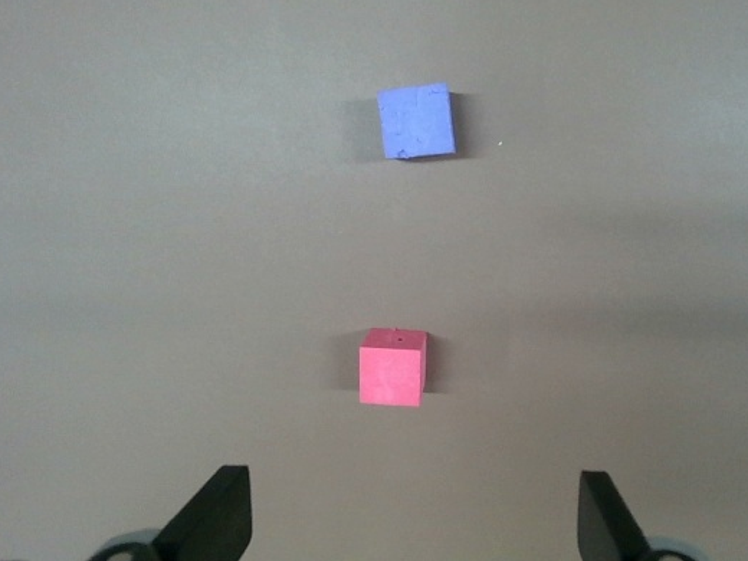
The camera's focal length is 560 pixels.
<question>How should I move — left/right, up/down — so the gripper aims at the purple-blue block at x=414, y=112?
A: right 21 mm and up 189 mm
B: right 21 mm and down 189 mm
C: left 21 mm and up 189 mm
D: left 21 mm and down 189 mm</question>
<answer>C</answer>
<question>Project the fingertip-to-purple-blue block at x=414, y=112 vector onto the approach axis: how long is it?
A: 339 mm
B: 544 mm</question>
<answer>A</answer>
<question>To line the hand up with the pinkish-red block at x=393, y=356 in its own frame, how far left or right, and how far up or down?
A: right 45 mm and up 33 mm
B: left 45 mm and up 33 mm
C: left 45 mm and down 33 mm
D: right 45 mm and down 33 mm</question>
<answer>C</answer>
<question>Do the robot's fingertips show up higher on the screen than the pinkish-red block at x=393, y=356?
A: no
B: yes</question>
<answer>A</answer>
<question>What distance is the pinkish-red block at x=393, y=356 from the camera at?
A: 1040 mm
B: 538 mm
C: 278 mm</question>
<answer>B</answer>
